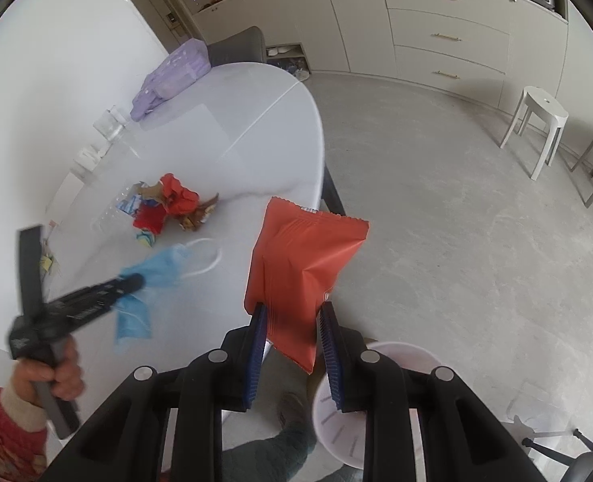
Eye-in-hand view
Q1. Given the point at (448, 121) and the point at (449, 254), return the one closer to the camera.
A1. the point at (449, 254)

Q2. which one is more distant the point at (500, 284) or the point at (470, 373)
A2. the point at (500, 284)

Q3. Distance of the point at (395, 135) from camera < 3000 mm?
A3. yes

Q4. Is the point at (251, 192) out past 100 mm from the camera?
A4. yes

